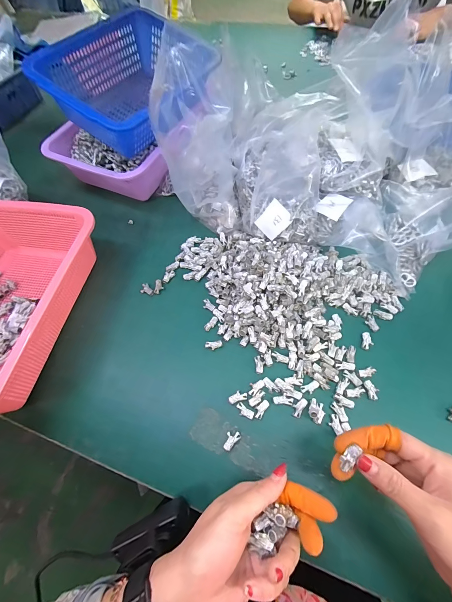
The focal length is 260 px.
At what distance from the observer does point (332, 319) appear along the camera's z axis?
35.3cm

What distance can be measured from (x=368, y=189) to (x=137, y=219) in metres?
0.39

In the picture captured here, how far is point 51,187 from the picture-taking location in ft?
1.77

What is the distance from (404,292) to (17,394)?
1.680 feet

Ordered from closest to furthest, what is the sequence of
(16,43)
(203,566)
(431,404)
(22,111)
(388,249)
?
(203,566)
(431,404)
(388,249)
(22,111)
(16,43)

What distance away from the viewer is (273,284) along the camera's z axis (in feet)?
1.13

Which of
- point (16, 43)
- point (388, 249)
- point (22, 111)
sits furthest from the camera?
point (16, 43)

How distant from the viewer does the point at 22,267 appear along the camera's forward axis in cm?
43.0

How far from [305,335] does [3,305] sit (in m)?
0.43

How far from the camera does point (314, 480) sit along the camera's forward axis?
0.899 ft

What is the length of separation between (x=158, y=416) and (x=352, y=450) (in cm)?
20.9

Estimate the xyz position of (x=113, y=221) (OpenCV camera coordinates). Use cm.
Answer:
(-20.2, -14.3, 46.7)

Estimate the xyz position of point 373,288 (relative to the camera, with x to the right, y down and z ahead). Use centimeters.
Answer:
(20.7, -1.7, 36.7)

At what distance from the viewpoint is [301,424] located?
11.65 inches

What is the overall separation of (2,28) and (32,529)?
148.1cm

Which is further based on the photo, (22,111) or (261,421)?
(22,111)

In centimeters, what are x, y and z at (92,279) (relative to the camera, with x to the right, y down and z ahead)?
(-21.1, -3.4, 41.2)

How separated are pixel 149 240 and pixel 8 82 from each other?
1.908 feet

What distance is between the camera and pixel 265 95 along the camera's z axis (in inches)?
19.14

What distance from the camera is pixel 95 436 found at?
302 millimetres

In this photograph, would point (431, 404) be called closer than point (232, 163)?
Yes

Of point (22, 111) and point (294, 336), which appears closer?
point (294, 336)

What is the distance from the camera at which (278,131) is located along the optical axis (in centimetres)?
41.6
